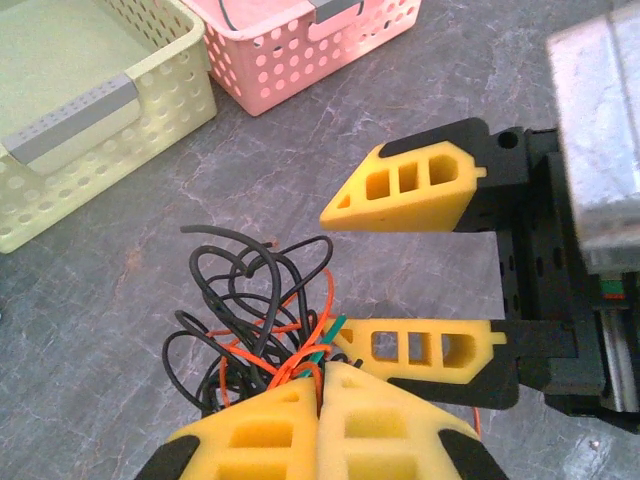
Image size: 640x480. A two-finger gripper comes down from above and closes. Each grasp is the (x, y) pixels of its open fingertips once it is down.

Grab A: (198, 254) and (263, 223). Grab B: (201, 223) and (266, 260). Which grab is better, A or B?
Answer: A

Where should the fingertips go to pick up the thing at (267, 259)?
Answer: [[208, 260], [255, 224]]

